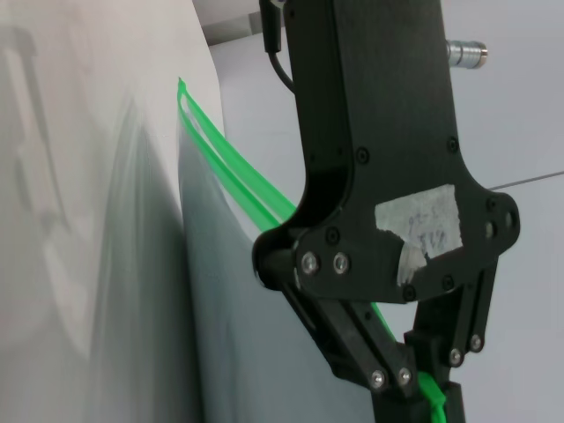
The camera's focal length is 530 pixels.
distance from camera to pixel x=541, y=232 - 52 centimetres
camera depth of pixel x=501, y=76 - 61 centimetres
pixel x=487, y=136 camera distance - 58 centimetres
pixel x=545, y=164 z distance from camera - 55 centimetres
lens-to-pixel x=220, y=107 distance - 70 centimetres
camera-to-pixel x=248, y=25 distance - 76 centimetres
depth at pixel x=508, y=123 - 58 centimetres
